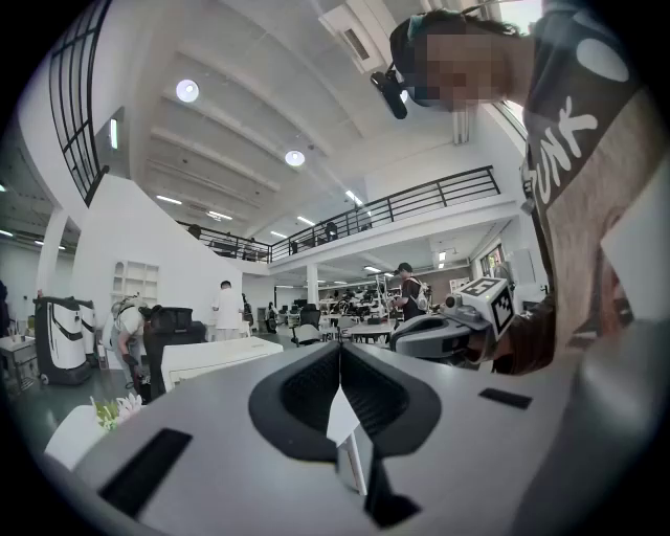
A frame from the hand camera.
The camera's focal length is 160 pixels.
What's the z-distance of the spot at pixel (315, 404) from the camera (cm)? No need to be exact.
7 cm
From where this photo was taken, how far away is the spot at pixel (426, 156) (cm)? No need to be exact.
333 cm
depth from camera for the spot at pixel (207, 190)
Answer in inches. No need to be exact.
177 in
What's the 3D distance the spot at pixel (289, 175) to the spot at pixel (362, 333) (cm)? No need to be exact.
508 cm
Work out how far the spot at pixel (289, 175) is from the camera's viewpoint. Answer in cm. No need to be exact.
469 cm
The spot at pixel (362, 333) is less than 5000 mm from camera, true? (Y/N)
Y
